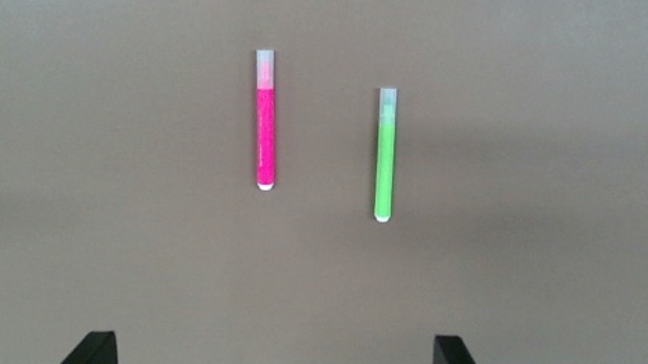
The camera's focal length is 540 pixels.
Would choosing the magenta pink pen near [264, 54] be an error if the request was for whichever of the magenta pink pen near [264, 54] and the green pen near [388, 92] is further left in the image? No.
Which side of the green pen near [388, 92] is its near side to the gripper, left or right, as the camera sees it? Left.
